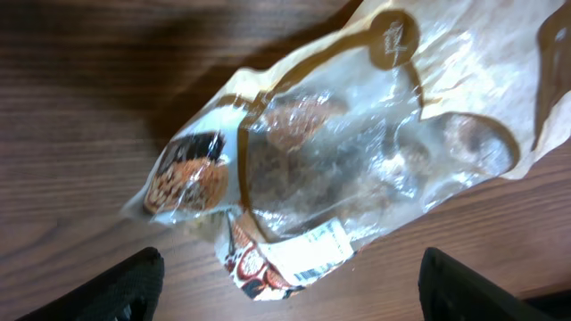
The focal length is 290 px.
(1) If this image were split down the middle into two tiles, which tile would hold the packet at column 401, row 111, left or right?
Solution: right
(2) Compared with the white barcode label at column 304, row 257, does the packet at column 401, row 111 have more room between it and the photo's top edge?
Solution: no
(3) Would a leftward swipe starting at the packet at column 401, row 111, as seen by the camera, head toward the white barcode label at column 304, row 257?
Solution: yes
